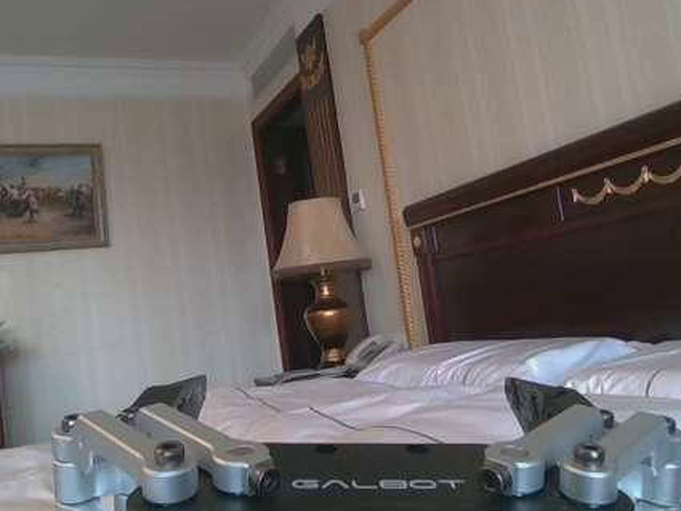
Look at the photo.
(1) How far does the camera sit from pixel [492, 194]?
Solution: about 1.97 m
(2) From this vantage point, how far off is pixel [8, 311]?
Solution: about 3.36 m
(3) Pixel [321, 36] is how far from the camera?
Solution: about 3.06 m
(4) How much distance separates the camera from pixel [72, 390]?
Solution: about 3.45 m
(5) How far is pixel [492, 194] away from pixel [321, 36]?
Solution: about 1.52 m
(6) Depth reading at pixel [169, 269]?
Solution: about 3.77 m
